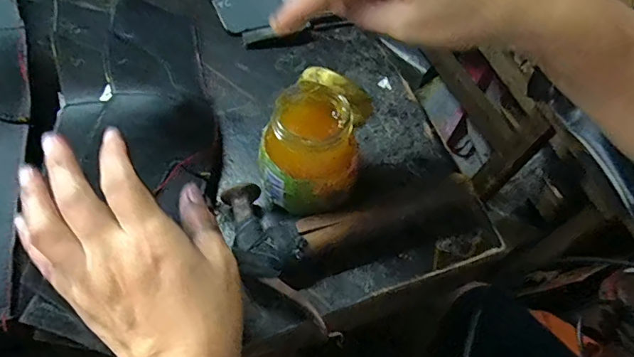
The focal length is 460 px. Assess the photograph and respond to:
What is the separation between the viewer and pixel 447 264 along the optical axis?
13.65 inches

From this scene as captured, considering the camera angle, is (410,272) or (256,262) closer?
(256,262)

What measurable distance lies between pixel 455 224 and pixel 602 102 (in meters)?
0.137

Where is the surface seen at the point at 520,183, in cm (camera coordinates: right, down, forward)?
(44.1, 1.2, 100.2)

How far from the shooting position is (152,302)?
0.234 meters

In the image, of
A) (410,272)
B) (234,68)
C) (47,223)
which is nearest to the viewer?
(47,223)

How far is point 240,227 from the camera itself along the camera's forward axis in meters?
0.324

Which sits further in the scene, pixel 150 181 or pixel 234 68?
pixel 234 68

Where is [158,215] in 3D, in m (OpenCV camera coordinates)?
(-0.083, 0.019, 0.244)

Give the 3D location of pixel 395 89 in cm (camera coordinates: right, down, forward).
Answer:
(7.4, -8.3, 43.4)

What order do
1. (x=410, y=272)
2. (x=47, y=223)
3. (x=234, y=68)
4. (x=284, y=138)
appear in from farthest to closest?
1. (x=234, y=68)
2. (x=410, y=272)
3. (x=284, y=138)
4. (x=47, y=223)

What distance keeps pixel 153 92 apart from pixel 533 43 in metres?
0.245

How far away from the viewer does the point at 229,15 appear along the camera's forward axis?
46.5 centimetres

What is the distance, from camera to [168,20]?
42.3 cm

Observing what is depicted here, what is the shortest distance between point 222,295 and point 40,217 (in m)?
0.104

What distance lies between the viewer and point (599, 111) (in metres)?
0.277

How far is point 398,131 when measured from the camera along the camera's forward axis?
40.9 centimetres

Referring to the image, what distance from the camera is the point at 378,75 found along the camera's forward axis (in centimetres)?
44.1

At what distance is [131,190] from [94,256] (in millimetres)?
38

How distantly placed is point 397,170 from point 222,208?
14.6 centimetres

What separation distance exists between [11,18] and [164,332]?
0.250 meters

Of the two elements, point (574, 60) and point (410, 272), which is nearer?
point (574, 60)

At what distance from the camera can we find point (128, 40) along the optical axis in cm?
37.8
